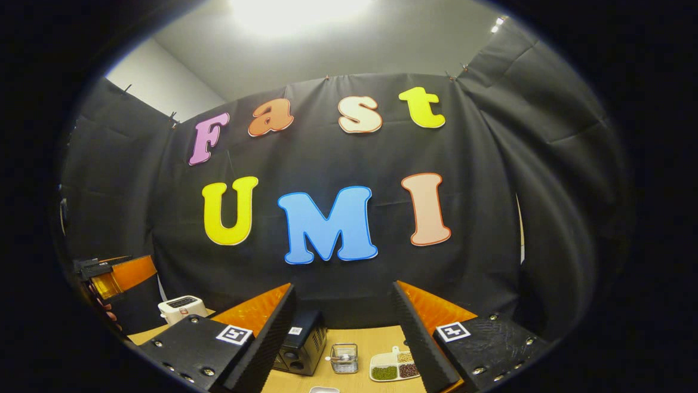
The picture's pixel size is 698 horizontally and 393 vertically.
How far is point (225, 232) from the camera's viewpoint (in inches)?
25.99

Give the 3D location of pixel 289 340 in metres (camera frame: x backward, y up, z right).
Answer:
(-0.315, -0.391, -0.140)

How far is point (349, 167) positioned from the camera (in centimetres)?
71.2

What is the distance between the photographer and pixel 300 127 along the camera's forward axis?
0.754 metres

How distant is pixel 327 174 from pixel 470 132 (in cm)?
66.7

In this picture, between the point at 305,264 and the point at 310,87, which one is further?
the point at 310,87

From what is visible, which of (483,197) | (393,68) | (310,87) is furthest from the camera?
(393,68)

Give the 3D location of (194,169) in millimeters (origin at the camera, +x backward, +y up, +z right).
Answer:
(-733, 169, -792)

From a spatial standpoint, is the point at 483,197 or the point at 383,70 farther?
the point at 383,70

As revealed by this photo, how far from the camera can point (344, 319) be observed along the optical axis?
58.0 centimetres

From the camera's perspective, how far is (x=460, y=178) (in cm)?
66.6

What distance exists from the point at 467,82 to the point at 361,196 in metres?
0.920

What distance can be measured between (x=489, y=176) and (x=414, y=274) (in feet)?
1.772

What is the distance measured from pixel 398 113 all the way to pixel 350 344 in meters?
0.997

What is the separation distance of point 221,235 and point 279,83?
1.939 m

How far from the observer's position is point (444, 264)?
0.606 m

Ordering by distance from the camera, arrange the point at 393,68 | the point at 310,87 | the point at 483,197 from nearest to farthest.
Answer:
the point at 483,197, the point at 310,87, the point at 393,68

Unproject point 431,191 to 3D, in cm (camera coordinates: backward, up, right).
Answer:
(-67.3, 2.4, 31.4)

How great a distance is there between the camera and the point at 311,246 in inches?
25.68

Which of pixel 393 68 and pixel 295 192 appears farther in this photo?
pixel 393 68

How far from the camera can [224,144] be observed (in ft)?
2.482

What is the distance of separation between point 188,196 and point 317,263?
0.750m

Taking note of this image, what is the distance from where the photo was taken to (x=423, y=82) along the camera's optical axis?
79.6 centimetres
